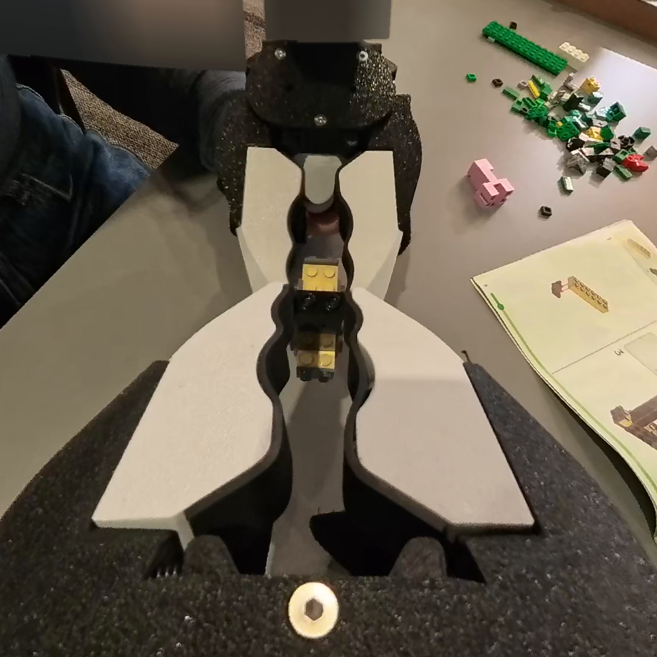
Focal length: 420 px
[request] What's the range from the camera to the point at (443, 412)?
Options: 137 millimeters | 82 millimeters
[reply] 82 millimeters
[request] Which sits closer to the camera, the point at (301, 513) or the point at (372, 369), in this frame?
Options: the point at (301, 513) | the point at (372, 369)
[reply] the point at (372, 369)
[request] If I drew a straight line from the point at (529, 61) to the point at (372, 369), how long would it be?
Options: 516 millimeters | 3769 millimeters | 1001 millimeters | 1942 millimeters
[reply] 516 millimeters
[request] The point at (261, 185) is it farther from camera than the point at (186, 559)?
Options: No | Yes
[reply] Yes
